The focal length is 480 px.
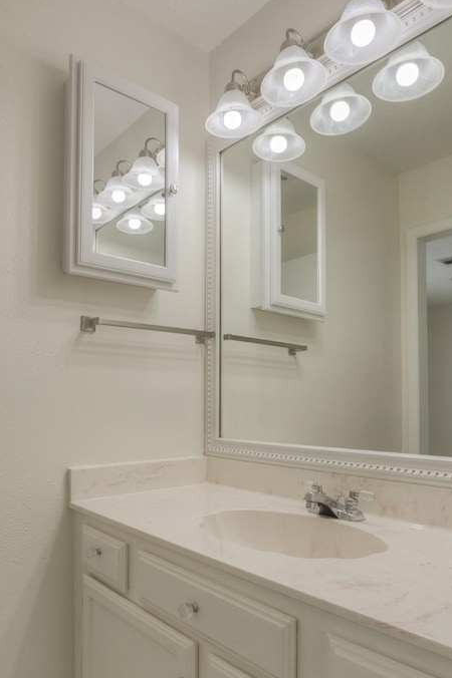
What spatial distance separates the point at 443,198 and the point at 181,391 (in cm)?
100

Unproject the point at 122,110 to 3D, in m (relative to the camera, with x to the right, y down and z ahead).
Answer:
(-0.34, -0.73, 1.57)

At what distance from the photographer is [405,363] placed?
4.27 feet

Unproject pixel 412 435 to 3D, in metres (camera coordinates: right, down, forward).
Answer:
(0.48, 0.25, 1.27)

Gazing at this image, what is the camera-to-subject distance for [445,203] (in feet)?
4.19

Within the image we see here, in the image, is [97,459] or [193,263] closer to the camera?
[97,459]

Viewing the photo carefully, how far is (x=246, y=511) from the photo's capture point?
133cm

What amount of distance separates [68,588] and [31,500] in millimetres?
304

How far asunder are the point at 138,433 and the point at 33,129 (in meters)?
1.00

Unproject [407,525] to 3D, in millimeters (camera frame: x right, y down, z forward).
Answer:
(443, 460, 1190)

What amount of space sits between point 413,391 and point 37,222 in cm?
116

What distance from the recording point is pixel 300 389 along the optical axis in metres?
1.57

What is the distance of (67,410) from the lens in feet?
4.66

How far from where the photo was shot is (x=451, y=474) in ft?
3.84

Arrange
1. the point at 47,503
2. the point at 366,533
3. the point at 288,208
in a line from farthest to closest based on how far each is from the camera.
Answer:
the point at 288,208 → the point at 47,503 → the point at 366,533

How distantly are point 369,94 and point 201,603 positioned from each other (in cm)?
140

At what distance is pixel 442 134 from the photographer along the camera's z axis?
1293 millimetres

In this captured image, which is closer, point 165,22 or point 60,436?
point 60,436

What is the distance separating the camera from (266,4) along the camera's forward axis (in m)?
1.75

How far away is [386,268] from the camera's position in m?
1.37

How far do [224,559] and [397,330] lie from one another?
2.49ft

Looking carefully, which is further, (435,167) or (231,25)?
(231,25)

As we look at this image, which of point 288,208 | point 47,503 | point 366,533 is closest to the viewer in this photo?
point 366,533
